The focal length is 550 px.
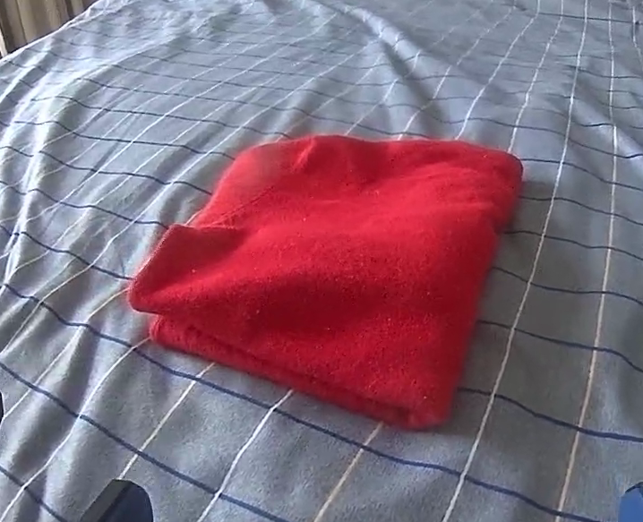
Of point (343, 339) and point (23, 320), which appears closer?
point (343, 339)

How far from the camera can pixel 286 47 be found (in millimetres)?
716

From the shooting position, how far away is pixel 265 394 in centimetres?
27.2

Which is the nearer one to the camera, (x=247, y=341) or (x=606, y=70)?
(x=247, y=341)

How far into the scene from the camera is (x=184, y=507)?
22.6 centimetres

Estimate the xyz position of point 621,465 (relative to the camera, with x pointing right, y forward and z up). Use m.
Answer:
(0.143, 0.222, -0.096)

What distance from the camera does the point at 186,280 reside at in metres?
0.296

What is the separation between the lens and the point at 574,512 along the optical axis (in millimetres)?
208

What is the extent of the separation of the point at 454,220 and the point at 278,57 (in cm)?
45.6

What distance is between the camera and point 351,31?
758mm

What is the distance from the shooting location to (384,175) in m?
0.401

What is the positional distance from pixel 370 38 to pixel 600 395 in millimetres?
618

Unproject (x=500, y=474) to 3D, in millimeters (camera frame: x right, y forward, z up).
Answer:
(79, 225, -95)

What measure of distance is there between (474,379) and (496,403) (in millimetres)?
18

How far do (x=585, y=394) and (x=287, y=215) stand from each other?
205mm

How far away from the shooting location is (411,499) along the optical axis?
22.0 cm

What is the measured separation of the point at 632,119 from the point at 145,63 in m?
0.603

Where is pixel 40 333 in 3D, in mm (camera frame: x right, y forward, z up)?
(-181, 318, -41)

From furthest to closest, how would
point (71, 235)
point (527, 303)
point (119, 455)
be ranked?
point (71, 235), point (527, 303), point (119, 455)

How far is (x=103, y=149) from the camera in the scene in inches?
20.10

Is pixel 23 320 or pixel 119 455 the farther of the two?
pixel 23 320

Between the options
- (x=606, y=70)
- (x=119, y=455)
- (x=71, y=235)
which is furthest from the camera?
(x=606, y=70)

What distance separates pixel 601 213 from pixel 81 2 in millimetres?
2229
